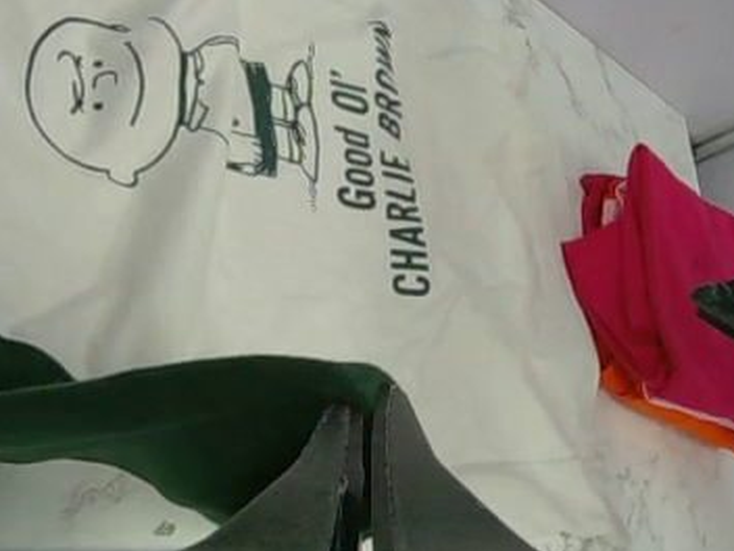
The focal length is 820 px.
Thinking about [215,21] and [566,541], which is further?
[566,541]

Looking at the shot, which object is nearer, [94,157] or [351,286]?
[94,157]

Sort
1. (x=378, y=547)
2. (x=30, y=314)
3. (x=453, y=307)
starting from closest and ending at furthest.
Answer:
1. (x=378, y=547)
2. (x=30, y=314)
3. (x=453, y=307)

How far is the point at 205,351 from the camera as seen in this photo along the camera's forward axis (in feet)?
1.399

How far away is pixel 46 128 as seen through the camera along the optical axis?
0.403 m

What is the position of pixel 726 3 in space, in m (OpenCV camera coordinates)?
(0.379, -0.286, 0.859)

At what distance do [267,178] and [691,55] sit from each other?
0.639m

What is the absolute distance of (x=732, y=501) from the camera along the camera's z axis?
78.4 cm

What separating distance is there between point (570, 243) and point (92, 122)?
433 mm

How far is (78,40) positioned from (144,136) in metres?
0.060

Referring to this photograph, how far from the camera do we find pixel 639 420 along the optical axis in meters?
0.708

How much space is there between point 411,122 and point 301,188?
140 mm

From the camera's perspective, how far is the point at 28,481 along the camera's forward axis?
0.344 m

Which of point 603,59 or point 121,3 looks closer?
point 121,3

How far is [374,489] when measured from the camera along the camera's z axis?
0.100 meters

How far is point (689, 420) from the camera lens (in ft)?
2.345

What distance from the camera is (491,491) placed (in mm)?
546

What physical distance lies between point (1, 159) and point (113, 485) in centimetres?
16.0

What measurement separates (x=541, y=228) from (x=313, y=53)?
0.253 metres

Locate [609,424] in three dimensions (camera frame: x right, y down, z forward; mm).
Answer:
(202, 124, 673)

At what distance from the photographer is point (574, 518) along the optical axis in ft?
1.965

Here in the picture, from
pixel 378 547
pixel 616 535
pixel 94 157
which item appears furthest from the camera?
pixel 616 535

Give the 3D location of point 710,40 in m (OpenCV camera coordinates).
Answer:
(0.383, -0.261, 0.909)
